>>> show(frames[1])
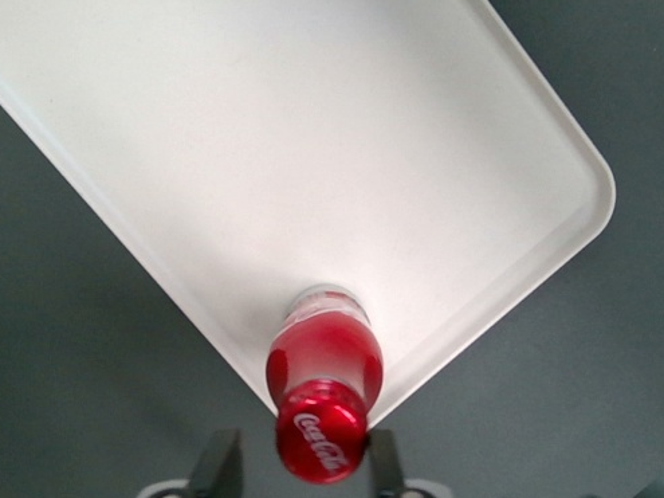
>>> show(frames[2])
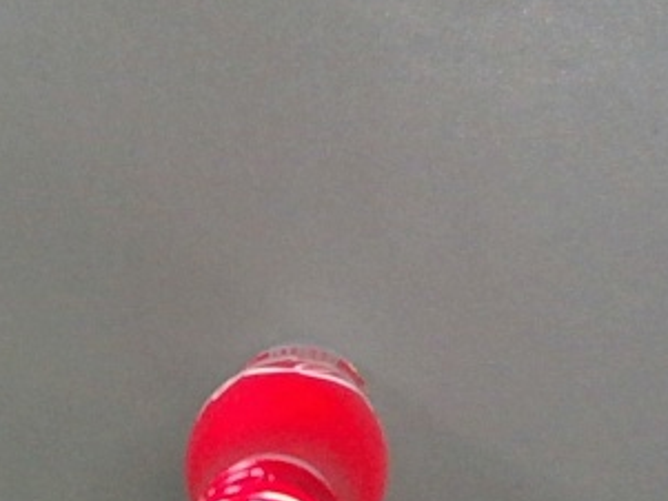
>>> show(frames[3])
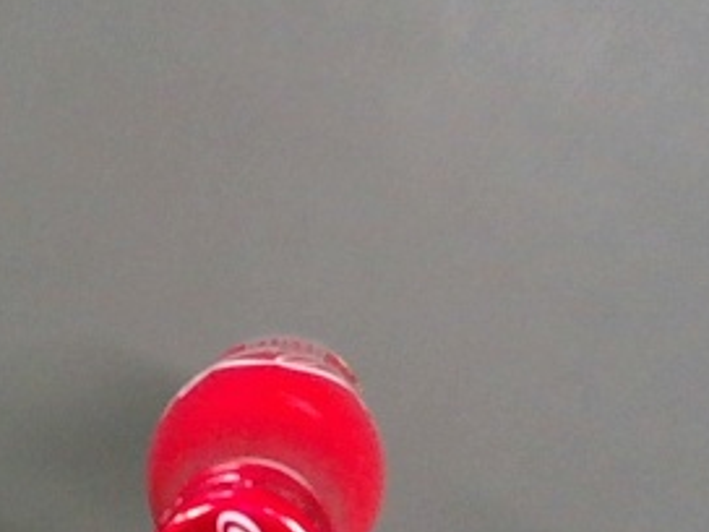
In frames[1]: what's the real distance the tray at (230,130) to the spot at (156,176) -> 5.1 centimetres
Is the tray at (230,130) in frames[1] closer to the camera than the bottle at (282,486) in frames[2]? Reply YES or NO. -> NO
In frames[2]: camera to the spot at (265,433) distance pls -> 17.4 centimetres
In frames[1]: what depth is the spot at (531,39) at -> 32.6 centimetres
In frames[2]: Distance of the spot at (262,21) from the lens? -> 33.0 centimetres
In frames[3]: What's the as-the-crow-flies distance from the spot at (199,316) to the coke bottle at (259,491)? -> 32.2 centimetres
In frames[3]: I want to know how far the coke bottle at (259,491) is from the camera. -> 14.0 centimetres
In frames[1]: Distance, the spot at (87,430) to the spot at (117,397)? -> 2.7 centimetres
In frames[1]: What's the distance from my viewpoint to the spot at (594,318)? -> 33.8 centimetres
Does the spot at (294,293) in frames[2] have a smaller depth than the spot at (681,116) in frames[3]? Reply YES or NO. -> YES
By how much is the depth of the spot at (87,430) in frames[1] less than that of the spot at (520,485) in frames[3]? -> 17.6 centimetres
